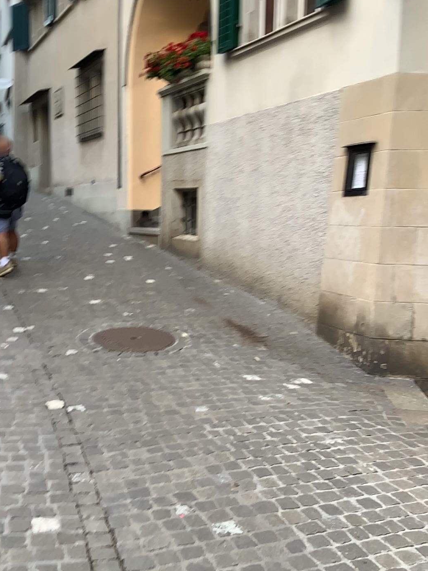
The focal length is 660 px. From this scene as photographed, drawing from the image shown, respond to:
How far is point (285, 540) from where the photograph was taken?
102 inches

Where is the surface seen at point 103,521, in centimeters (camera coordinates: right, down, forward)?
(-45, 98, 270)

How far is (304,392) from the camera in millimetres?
4562

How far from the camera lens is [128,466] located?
324 centimetres

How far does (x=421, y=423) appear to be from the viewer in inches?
159

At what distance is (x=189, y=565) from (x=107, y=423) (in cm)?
147

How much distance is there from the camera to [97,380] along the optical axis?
4507mm

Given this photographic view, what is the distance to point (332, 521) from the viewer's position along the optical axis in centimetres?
275

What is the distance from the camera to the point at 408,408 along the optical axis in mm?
4372

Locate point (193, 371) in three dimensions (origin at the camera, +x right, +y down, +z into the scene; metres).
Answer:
(-0.15, 0.63, 4.83)

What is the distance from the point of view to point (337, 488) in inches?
121

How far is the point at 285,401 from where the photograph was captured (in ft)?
14.2

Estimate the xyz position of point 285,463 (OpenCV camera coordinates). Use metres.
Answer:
(0.36, 0.91, 3.35)
